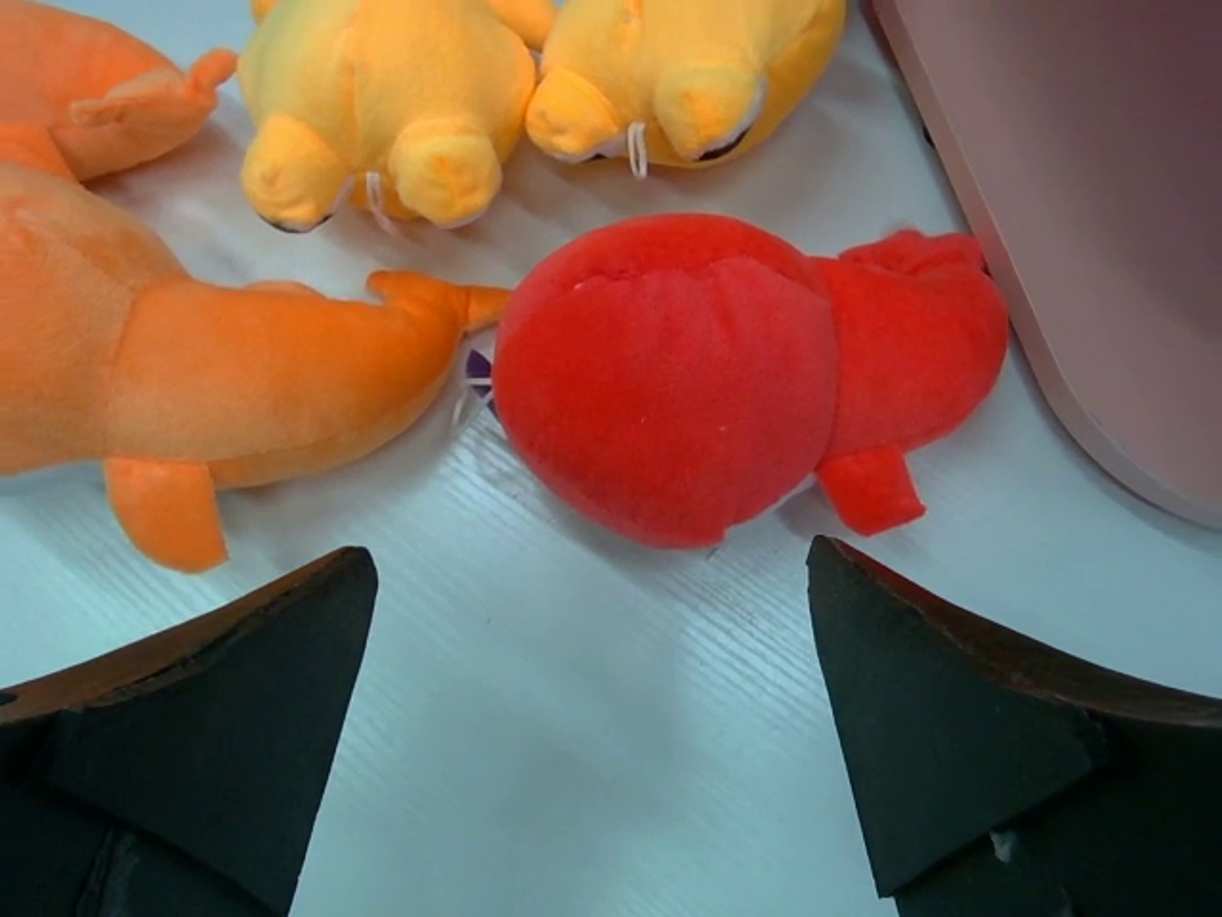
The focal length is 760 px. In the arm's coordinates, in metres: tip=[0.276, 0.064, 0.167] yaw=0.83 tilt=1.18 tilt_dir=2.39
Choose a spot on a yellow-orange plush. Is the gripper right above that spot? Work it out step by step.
Yellow-orange plush: pixel (384, 104)
Going straight down, the gripper lands at: (596, 629)
Gap right in the picture ≈ -0.069 m
Gap up in the picture ≈ 0.164 m
Picture right, in the arm's axes = (cos(yaw), sin(yaw)) = (cos(0.83), sin(0.83)) = (0.675, 0.738)
Picture up, in the arm's axes = (-sin(yaw), cos(yaw)) = (-0.738, 0.675)
Move = gap right × picture right + gap up × picture up = -0.069 × (0.675, 0.738) + 0.164 × (-0.738, 0.675) = (-0.168, 0.060) m
Goal = tip + move = (0.276, 0.064) + (-0.168, 0.060) = (0.108, 0.124) m
Distance to move = √((-0.168)² + 0.060²) = 0.178 m
Lined up (within 0.02 m)? 0.178 ≥ 0.02, so no
